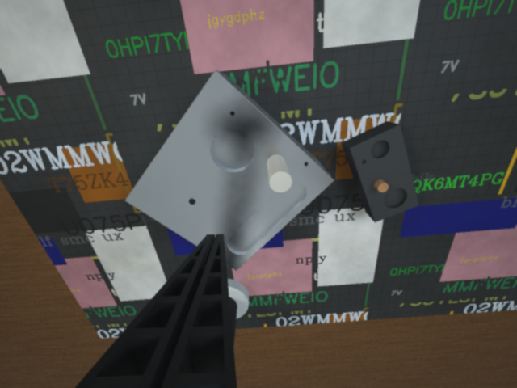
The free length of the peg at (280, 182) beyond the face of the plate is 5 centimeters.
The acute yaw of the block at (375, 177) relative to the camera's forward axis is 26°.
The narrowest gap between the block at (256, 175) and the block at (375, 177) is 4 centimeters.
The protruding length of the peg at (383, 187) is 1 centimeter.
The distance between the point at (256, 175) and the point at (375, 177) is 16 centimeters.
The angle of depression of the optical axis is 65°.
